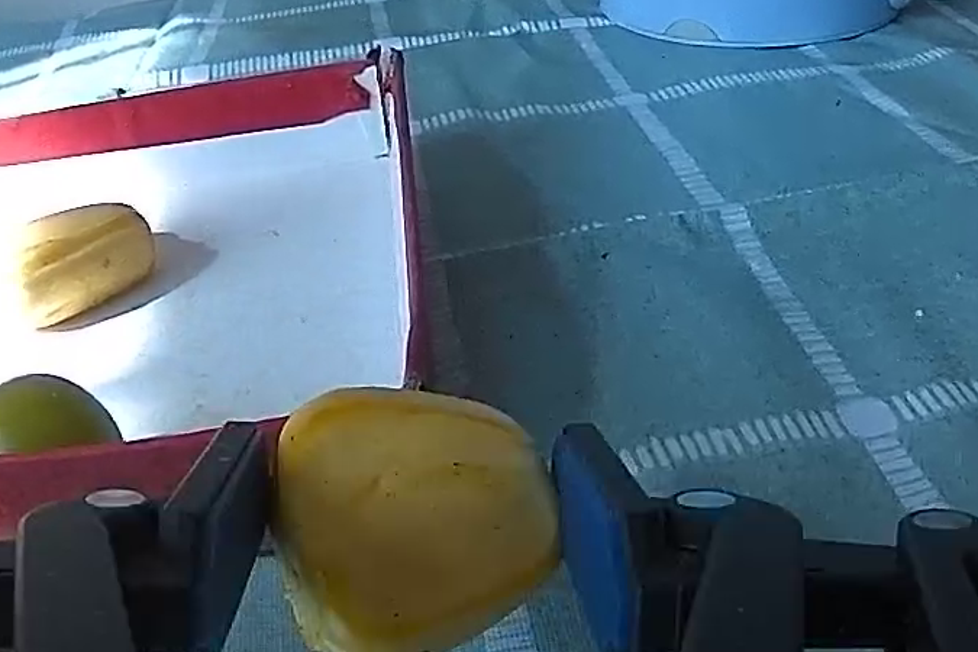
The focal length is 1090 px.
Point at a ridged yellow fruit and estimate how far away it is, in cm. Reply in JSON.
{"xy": [415, 507], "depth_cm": 12.1}
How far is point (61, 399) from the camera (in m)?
0.214
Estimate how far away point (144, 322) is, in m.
0.298
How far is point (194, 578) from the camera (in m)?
0.094
